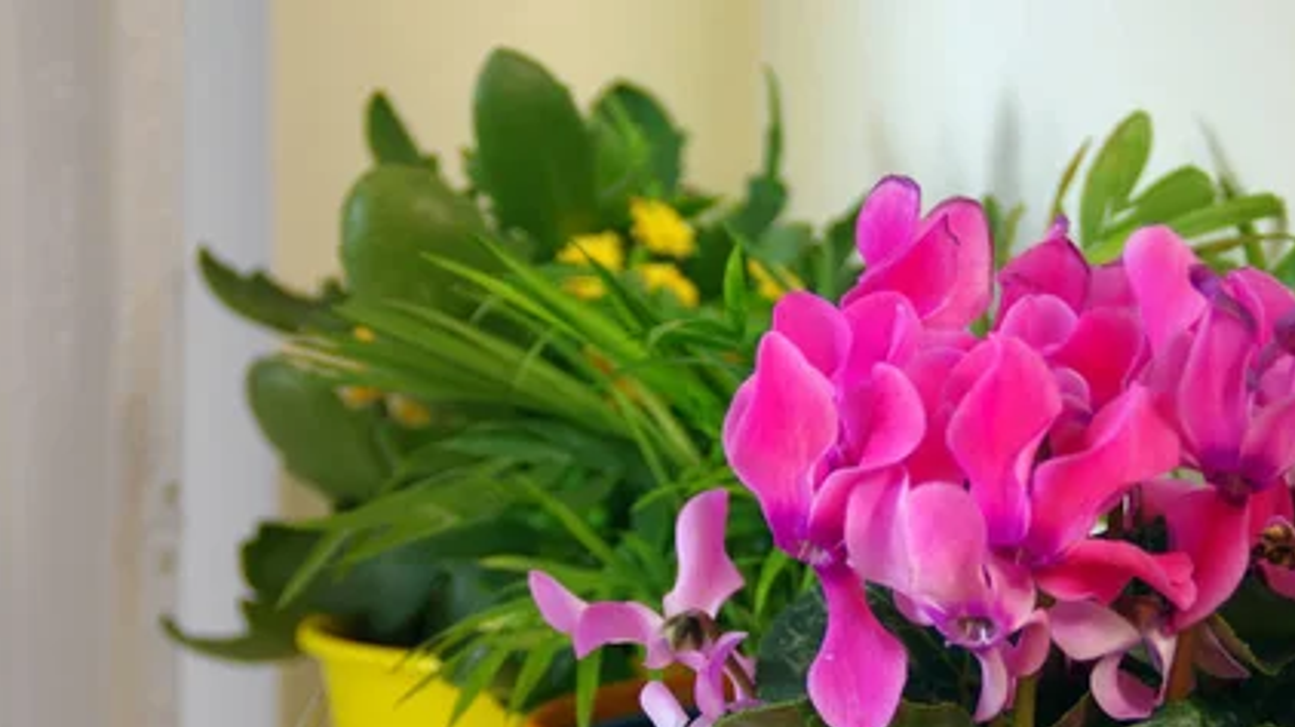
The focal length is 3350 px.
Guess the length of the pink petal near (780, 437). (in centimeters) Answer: Approximately 3.9 centimeters
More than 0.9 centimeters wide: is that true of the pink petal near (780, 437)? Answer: Yep
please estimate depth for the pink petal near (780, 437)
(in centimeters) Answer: Approximately 60.5 centimeters
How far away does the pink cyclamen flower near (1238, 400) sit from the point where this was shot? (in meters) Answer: Approximately 0.599 meters
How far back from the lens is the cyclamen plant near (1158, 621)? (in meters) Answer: Approximately 0.608 meters
